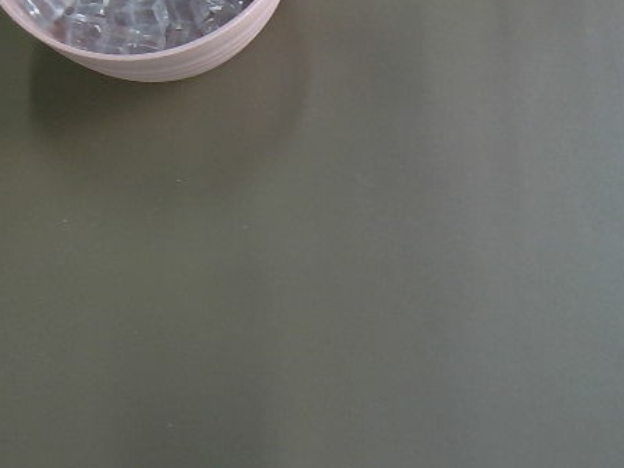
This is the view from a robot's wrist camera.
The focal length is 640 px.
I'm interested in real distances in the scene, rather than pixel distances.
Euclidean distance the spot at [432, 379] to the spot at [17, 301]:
28.0 centimeters
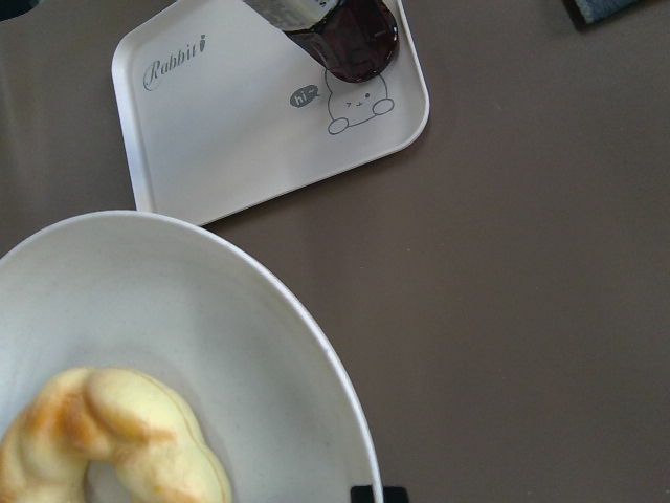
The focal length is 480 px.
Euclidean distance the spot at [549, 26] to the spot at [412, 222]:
16.4 centimeters
